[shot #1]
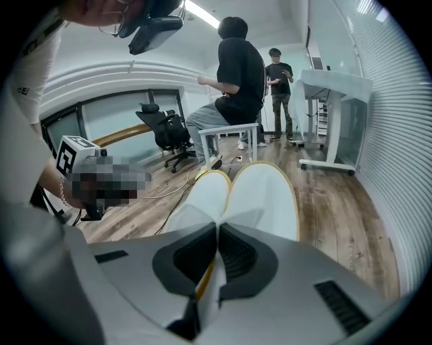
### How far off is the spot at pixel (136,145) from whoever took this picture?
6.7 feet

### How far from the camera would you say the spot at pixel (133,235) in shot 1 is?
1.5 feet

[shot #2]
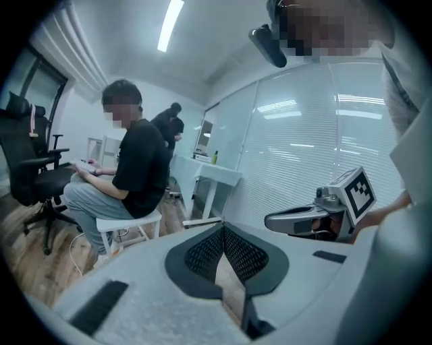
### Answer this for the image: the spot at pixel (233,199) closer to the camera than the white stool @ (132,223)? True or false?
false

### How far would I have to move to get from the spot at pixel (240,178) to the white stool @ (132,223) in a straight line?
3.9 feet

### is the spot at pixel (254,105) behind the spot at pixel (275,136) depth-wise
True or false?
true

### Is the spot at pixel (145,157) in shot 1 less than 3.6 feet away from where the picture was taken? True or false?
false

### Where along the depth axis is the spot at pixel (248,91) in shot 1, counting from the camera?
1.6 feet

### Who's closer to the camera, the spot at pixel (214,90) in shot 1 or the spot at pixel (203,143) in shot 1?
the spot at pixel (203,143) in shot 1

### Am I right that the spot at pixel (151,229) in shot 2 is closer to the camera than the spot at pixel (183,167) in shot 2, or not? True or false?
true

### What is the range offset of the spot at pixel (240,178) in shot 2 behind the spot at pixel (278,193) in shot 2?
1.4 feet

